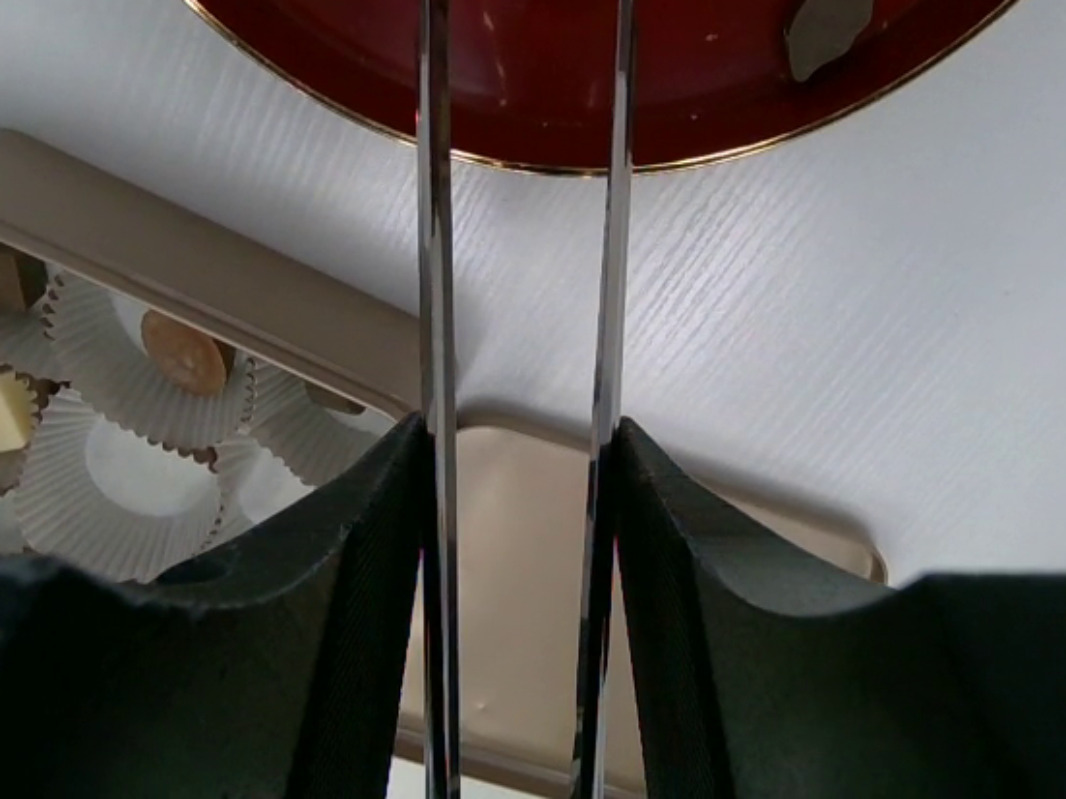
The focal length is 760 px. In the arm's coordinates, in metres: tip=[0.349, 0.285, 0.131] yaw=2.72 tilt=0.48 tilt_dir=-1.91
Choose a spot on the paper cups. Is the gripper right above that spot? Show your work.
Paper cups: pixel (126, 473)
Going straight down, the gripper lands at: (539, 259)
Error right in the image ≈ -0.156 m
Error up in the image ≈ -0.087 m
Image right, in the arm's axes = (cos(yaw), sin(yaw)) = (cos(2.72), sin(2.72)) = (-0.912, 0.409)
Image up, in the arm's axes = (-sin(yaw), cos(yaw)) = (-0.409, -0.912)
Move = error right · image right + error up · image up = -0.156 · (-0.912, 0.409) + (-0.087) · (-0.409, -0.912) = (0.178, 0.016) m
New position = tip + move = (0.349, 0.285) + (0.178, 0.016) = (0.527, 0.301) m
Distance to move = √(0.178² + 0.016²) = 0.179 m
Lined up (within 0.02 m)? 0.179 ≥ 0.02, so no
